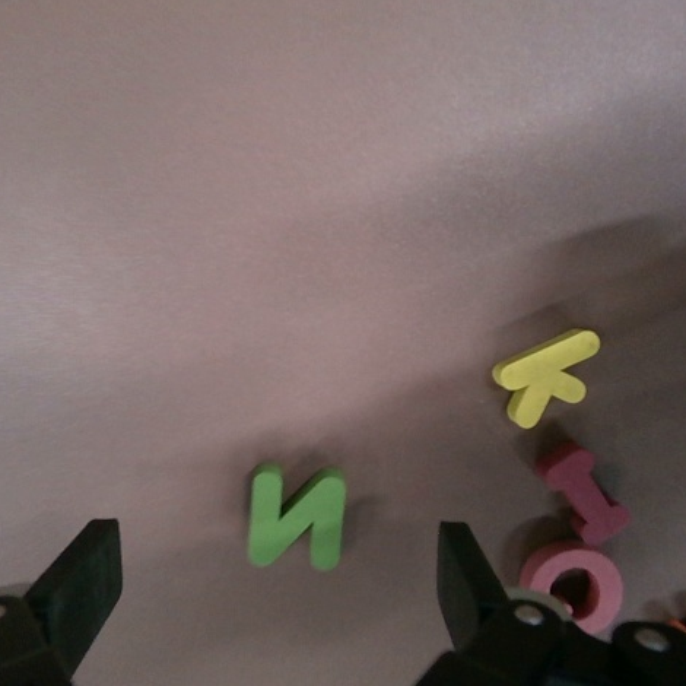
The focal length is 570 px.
Which direction and how far sideways to align the fingertips with the green letter in cm? A rough figure will do.
right 1 centimeter

